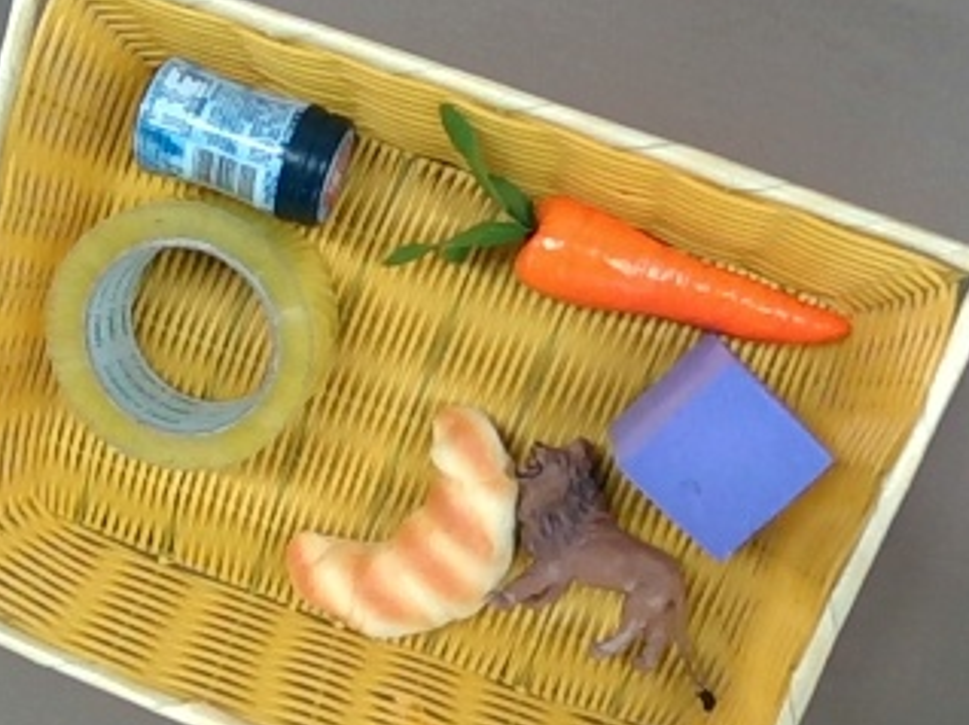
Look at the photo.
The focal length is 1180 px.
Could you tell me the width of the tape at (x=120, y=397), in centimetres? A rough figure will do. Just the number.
11

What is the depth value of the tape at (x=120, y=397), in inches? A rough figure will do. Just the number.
19

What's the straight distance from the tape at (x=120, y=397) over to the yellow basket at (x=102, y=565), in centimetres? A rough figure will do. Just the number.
10

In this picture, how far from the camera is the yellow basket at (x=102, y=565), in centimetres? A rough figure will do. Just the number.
54

